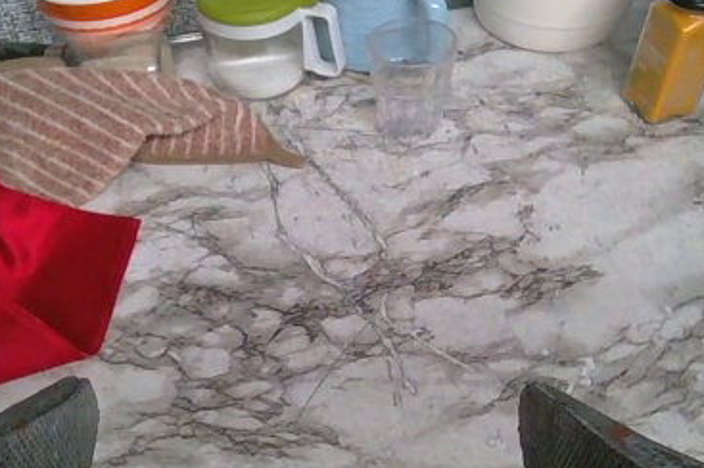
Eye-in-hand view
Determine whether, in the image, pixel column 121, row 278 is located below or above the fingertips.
Above
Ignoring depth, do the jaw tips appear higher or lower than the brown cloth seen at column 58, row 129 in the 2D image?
Lower
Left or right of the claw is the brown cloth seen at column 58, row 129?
Left
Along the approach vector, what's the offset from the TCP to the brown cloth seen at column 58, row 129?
35.7 centimetres
